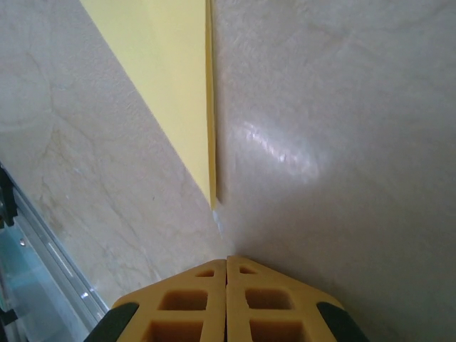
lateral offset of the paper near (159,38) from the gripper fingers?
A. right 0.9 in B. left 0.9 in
B.

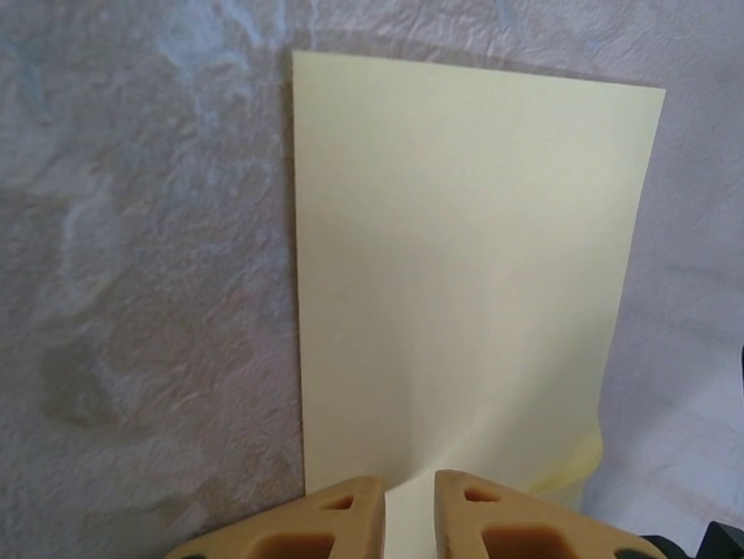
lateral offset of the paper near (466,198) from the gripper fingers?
Right 0.4 in.

